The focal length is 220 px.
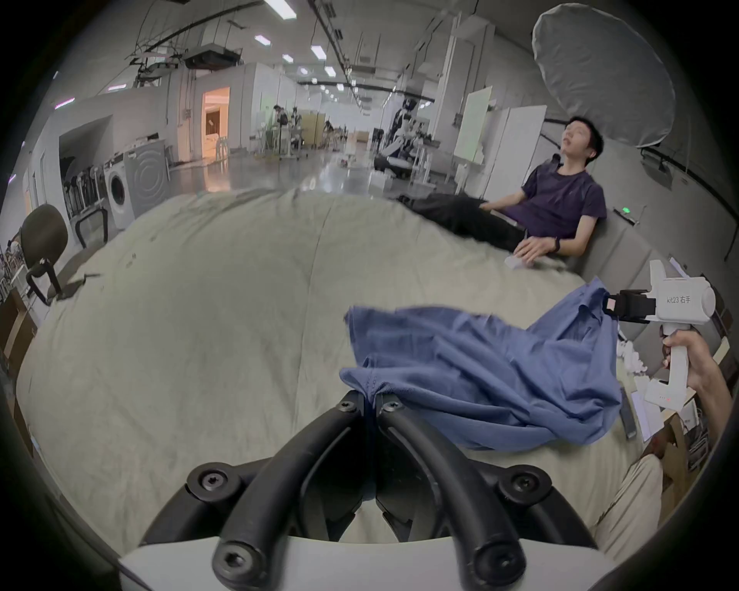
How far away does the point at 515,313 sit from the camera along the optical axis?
43.1 centimetres

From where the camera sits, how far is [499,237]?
69.1 centimetres

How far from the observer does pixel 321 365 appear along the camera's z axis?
0.901ft

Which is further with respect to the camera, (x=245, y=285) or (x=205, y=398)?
(x=245, y=285)

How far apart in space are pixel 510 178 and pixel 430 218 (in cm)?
263.6

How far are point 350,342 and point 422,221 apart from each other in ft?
1.941

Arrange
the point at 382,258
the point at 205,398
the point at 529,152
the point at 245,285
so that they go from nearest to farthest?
the point at 205,398, the point at 245,285, the point at 382,258, the point at 529,152

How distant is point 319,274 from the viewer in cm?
41.7

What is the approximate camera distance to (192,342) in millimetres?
252

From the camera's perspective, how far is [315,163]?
402.4 cm

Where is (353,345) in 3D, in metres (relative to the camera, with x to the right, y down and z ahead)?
(-0.023, 0.069, 0.303)

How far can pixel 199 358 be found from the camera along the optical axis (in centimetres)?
23.8

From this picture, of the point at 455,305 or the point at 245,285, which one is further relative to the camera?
the point at 455,305

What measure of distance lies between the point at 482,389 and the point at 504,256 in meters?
0.599

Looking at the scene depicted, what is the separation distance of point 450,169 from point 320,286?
5.345 m

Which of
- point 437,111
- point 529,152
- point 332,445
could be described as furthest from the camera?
point 437,111

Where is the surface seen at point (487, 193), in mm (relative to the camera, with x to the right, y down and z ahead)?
(1861, -1636, 2909)

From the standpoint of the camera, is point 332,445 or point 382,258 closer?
point 332,445

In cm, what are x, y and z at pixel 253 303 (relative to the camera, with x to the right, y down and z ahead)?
(-19.4, 1.1, 33.1)

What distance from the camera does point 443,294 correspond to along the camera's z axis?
0.435m

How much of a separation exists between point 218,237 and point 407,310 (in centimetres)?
50.0

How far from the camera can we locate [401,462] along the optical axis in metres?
0.067

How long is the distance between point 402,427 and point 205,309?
1.210ft
